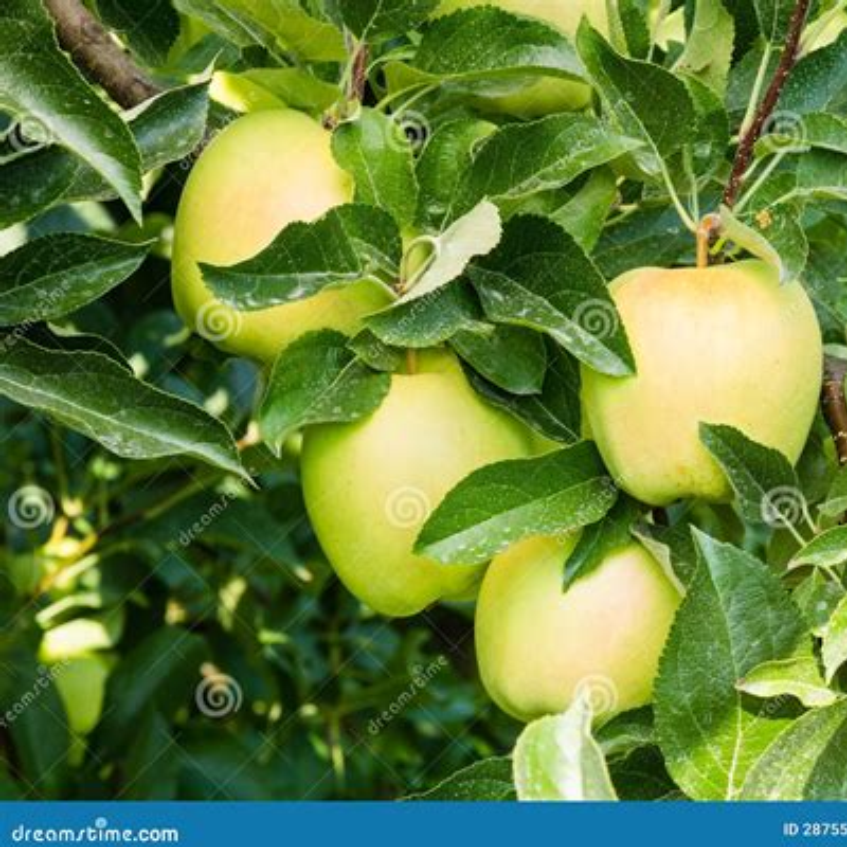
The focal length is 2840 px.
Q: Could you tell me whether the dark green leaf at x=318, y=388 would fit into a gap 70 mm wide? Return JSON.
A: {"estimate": true}
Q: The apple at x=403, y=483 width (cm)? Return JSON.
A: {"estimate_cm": 7.2}
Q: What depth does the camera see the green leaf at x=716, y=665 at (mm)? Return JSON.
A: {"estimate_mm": 878}
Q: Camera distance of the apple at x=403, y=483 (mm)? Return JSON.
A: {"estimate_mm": 926}
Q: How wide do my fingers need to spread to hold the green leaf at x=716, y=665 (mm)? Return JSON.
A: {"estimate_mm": 45}
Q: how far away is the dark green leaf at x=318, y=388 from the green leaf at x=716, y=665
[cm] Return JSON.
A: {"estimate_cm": 15.8}
